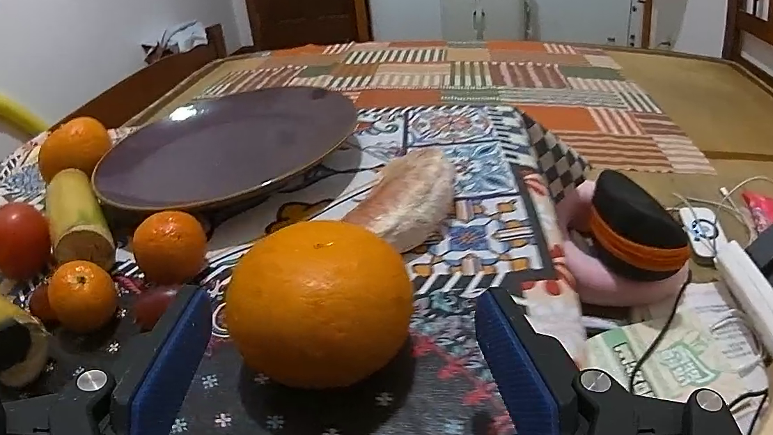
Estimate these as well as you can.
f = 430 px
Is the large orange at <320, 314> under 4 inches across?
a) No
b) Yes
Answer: b) Yes
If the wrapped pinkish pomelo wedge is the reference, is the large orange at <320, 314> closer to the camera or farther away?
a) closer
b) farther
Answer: a) closer
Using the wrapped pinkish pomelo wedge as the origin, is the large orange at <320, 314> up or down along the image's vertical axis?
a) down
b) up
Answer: a) down
